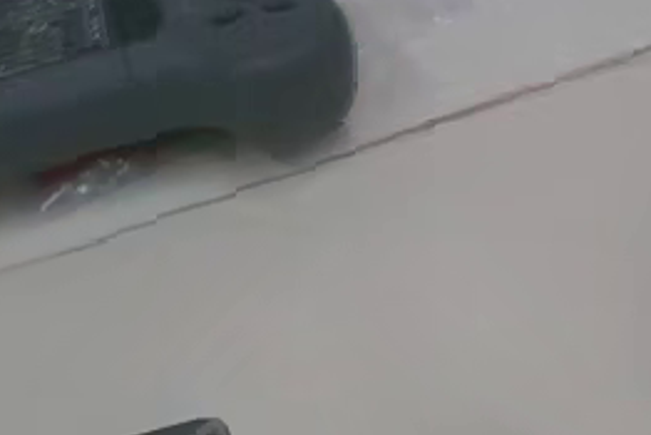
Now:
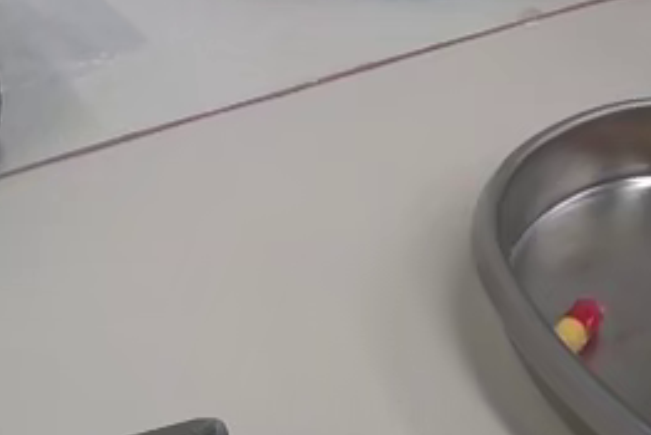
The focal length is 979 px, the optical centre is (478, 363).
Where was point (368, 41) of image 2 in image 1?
out of view
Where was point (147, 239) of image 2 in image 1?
[515, 227]
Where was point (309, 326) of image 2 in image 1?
out of view
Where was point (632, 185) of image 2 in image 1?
out of view
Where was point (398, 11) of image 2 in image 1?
out of view
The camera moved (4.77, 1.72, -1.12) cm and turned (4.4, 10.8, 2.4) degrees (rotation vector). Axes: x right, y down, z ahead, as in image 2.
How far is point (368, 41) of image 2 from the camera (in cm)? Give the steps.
In image 1: out of view, so can't triangulate
Depth by eye ≈ 33.5 cm
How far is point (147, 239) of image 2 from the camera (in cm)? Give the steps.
In image 1: (515, 227)
Lens distortion: small
With the camera's turn undone = (515, 227) rotated by (-4.4, -10.8, -2.4) degrees = (326, 305)
Disparity in x = 326 - 147 = 179 px
Pixels from centre = 326 - 478 = -152 px
Depth = (focal length * move right - pixels from centre * move ahead) / disparity = (979 * 4.77 - (-152) * (-1.12)) / 179 = (4669.83 - 170.24) / 179 = 4499.59 / 179 = 25.1 cm
